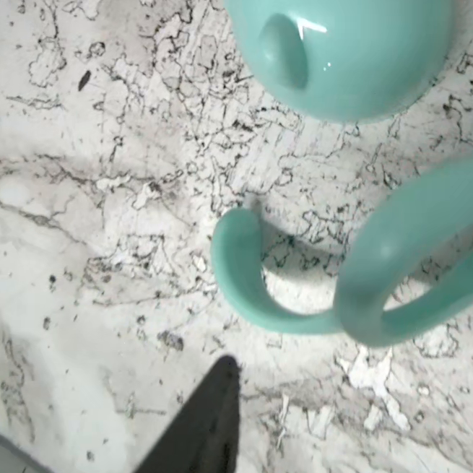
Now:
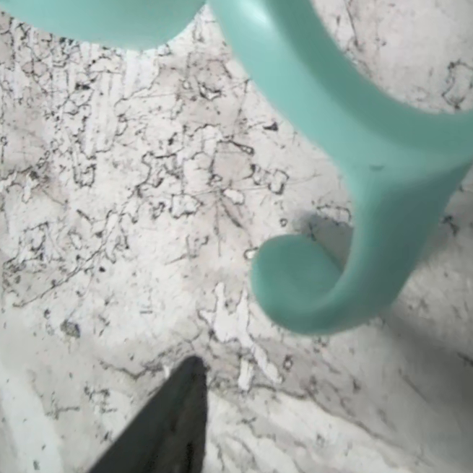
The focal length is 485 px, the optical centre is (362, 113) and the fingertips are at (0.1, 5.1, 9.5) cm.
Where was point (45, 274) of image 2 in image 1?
[148, 283]
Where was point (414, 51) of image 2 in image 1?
out of view
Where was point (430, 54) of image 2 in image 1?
out of view
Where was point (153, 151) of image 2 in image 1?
[317, 211]
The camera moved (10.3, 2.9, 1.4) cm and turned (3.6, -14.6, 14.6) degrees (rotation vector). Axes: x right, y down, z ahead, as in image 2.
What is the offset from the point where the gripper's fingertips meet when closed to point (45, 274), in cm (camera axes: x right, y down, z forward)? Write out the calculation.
In image 1: (148, 283)
Lens distortion: small
With the camera's turn undone = (148, 283) rotated by (-3.6, 14.6, -14.6) degrees = (329, 338)
Disparity in x = 329 - 45 = 284 px
Pixels from centre = 329 - 362 = -33 px
Depth = (focal length * move right - pixels from centre * move ahead) / disparity = (485 * 10.3 - (-33) * 1.4) / 284 = (4995.5 - (-46.2)) / 284 = 5041.7 / 284 = 17.8 cm
Right of the camera: about -11.6 cm
Down from the camera: about 5.5 cm
Offset = (right, down, depth) - fingertips = (-11.6, 5.5, 17.8) - (0.1, 5.1, 9.5) = (-11.7, 0.4, 8.3) cm
Is that point where the fingertips would close? no
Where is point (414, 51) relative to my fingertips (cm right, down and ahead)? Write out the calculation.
In image 1: out of view, so can't triangulate
Depth: about 11.3 cm
Right of the camera = (x - centre x) * depth / focal length = (414 - 362) * 11.3 / 485 = 1.2 cm
Down from the camera = (y - centre y) * depth / focal length = (51 - 113) * 11.3 / 485 = -1.4 cm
Offset = (right, down, depth) - fingertips = (1.2, -1.4, 11.3) - (0.1, 5.1, 9.5) = (1.1, -6.5, 1.8) cm
Is that point where the fingertips would close? no
